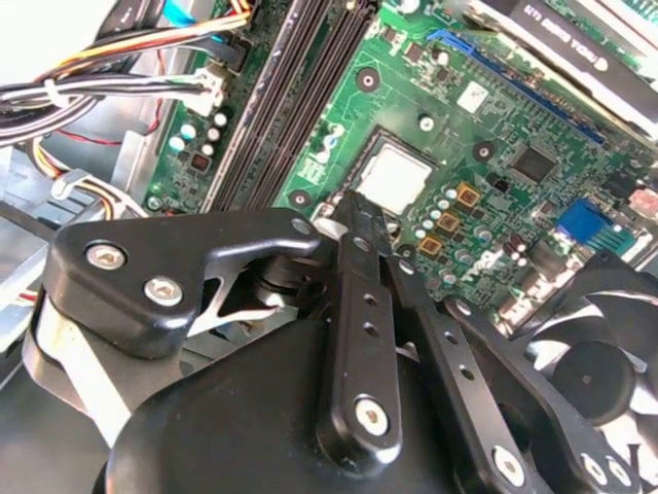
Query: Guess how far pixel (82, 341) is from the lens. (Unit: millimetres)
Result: roughly 71 mm
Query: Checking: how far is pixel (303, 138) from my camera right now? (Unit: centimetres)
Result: roughly 21 cm
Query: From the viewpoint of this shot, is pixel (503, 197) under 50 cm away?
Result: yes
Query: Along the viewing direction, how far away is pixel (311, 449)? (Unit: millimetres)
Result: roughly 63 mm
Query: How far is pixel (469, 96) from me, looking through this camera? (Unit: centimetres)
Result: roughly 21 cm
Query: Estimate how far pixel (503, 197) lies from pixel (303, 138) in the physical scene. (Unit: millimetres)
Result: roughly 120 mm
